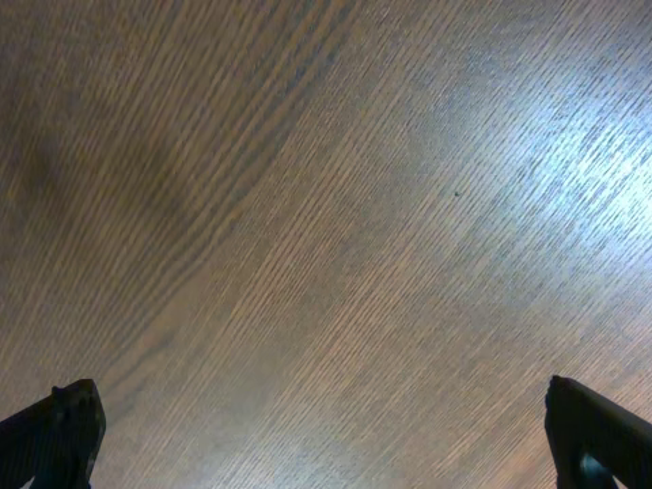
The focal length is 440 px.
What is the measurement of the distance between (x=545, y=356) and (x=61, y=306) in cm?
26.5

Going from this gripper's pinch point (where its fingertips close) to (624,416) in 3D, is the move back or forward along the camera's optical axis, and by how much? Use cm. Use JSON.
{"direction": "back", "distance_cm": 2.0}

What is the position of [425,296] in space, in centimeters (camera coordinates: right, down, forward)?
(5.3, 2.8, 23.5)

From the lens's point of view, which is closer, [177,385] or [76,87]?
[76,87]

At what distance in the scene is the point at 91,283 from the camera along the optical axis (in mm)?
215

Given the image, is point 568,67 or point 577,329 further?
point 577,329

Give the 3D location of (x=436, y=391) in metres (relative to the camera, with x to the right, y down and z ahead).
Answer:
(0.065, 0.086, 0.259)

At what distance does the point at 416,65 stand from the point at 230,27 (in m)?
0.081

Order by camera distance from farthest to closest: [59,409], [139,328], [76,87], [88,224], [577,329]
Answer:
[577,329], [139,328], [88,224], [76,87], [59,409]

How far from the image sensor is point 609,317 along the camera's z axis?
0.823 ft

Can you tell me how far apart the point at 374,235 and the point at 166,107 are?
113 mm

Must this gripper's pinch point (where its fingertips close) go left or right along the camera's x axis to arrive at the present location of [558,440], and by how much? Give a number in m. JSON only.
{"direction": "right", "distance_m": 0.048}

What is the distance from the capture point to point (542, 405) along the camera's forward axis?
0.270 metres

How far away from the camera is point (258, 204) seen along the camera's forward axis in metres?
0.209

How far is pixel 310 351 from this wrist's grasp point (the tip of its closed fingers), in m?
0.148

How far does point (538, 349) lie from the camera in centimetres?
25.5

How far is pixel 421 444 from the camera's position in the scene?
0.895 feet

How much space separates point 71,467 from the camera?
0.086 metres

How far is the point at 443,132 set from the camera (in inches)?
8.04

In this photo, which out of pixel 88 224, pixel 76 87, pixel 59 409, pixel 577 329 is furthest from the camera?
pixel 577 329

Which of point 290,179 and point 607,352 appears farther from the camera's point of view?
point 607,352

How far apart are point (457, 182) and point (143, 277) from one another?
0.161 m

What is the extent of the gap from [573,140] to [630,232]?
0.063m

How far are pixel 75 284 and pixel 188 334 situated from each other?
0.061 meters

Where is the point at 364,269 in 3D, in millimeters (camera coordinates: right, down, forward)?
(20, 13, 226)

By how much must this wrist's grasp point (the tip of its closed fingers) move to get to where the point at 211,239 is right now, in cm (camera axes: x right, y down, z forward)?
(-5.3, -3.7, 11.8)

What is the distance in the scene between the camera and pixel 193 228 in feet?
0.689
